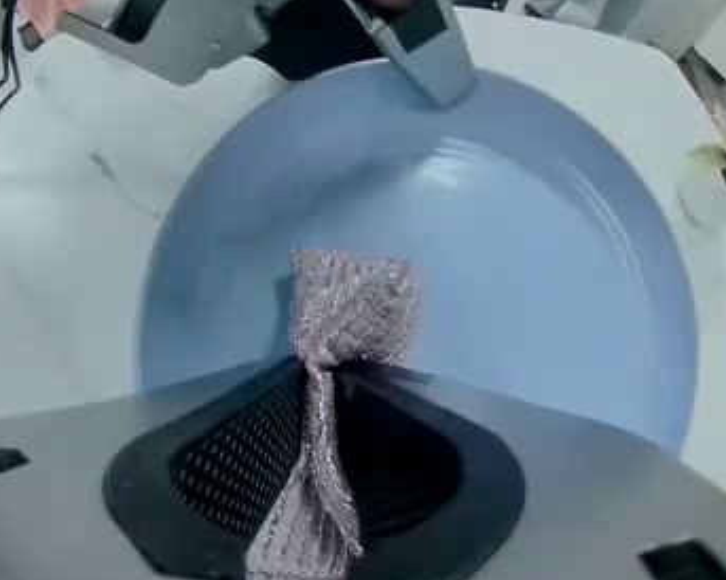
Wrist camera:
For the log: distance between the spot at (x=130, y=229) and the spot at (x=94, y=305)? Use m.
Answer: Estimated: 0.039 m.
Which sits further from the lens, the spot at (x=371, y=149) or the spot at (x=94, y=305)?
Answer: The spot at (x=371, y=149) is deeper.
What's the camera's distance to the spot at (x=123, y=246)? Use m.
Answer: Somewhere near 0.124 m.
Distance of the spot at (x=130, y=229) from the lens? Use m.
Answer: I'd estimate 0.125 m.
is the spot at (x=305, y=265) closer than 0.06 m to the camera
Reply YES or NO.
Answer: NO
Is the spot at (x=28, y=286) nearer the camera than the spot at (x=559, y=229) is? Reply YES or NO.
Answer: YES
